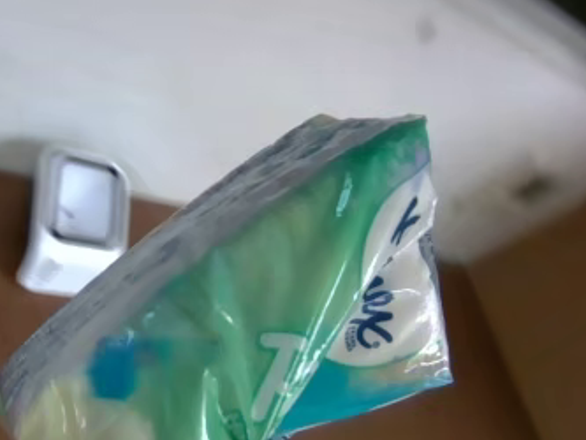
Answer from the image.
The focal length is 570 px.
(1) Depth to the spot at pixel (511,301), please. Answer in mm.
Solution: Around 1079 millimeters.
(2) I'm checking: the spot at pixel (576,368) further than 400 millimeters from the camera? Write 1 for yes and 0 for no.
Solution: 1
(3) How far away from the viewer does the spot at pixel (206,312) sit? Answer in mm.
Solution: Around 81 millimeters.
(4) How far from the camera would you say the spot at pixel (18,88) is? Answer in mm.
Solution: Around 485 millimeters.
